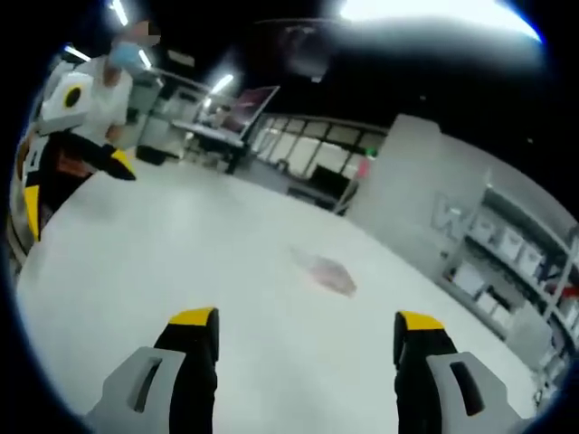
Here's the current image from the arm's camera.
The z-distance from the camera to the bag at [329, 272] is 35.1 cm.
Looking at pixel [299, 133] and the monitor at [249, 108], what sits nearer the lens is the monitor at [249, 108].
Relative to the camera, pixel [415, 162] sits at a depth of 232.6 cm.
